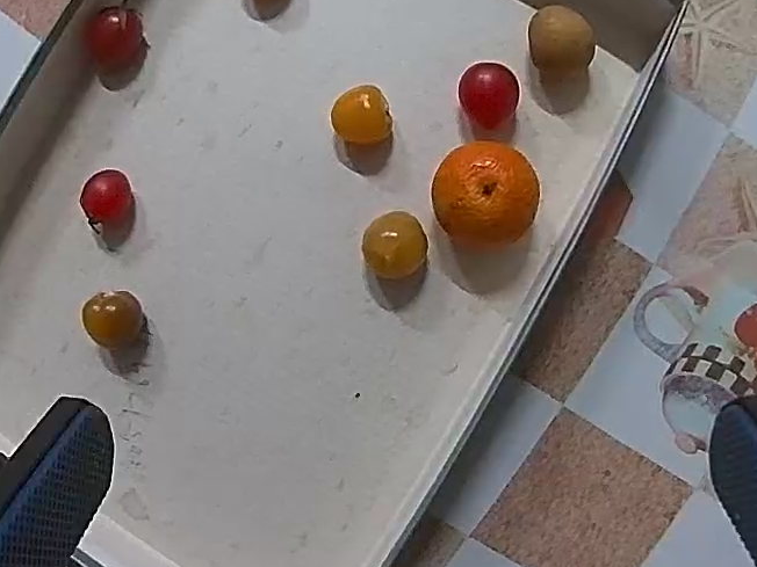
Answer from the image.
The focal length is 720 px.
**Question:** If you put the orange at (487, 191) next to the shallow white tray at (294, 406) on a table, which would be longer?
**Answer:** The shallow white tray

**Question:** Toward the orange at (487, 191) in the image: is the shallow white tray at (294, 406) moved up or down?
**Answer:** Up

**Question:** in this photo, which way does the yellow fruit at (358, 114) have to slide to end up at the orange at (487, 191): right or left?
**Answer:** Right

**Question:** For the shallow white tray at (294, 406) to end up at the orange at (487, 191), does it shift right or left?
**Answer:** Right

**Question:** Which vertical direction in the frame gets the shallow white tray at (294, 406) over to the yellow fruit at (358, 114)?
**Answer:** Up

